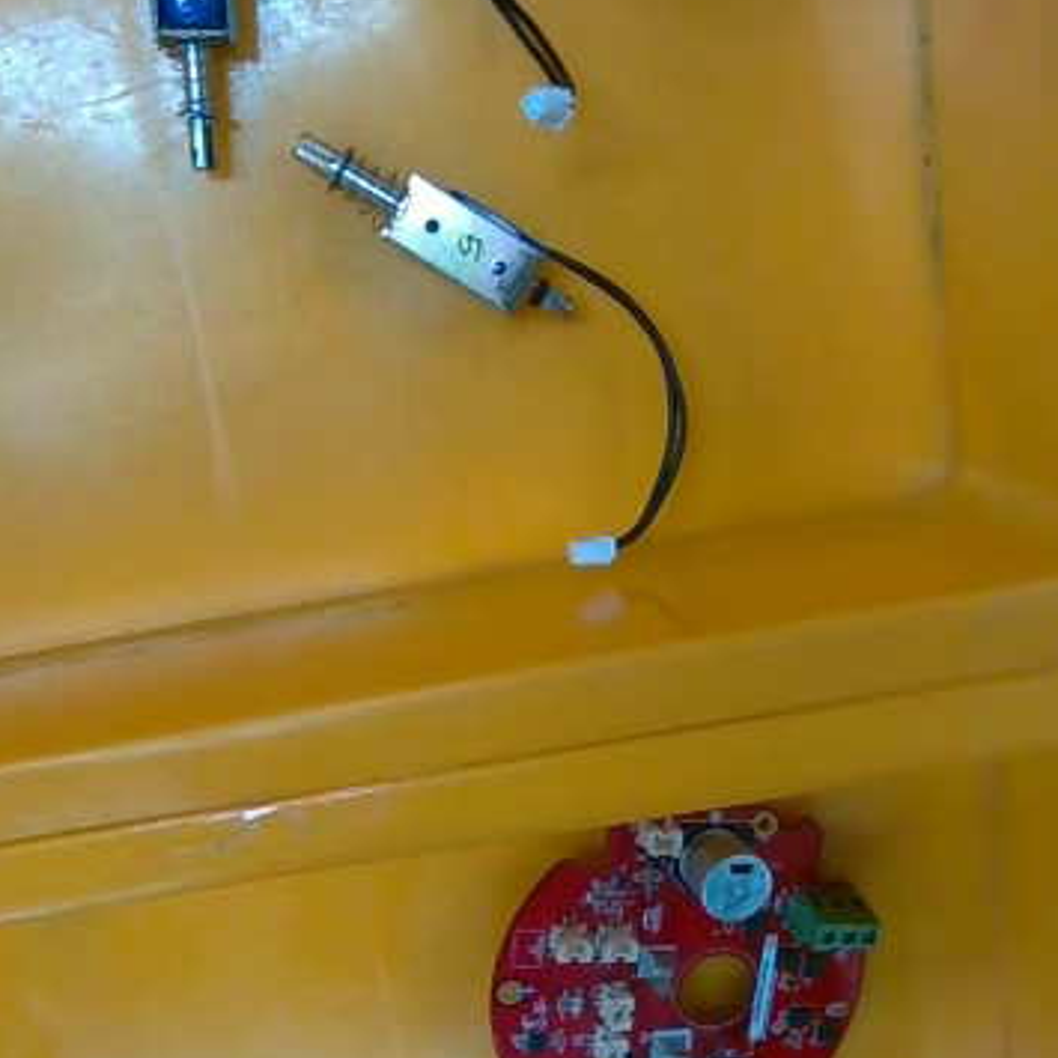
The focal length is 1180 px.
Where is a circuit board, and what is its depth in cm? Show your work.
Pixel: (594, 996)
Edge pixels: (493, 1016), (863, 954)
Size in the image = √((863 - 493)² + (1016 - 954)²) = 375 px
Real size ≈ 9.0 cm
Depth = focal length · real size / size in the image = 1180 · 9.0 / 375 = 28.3 cm
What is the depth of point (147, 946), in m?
0.284
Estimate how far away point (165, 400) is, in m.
0.248
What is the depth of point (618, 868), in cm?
26.4
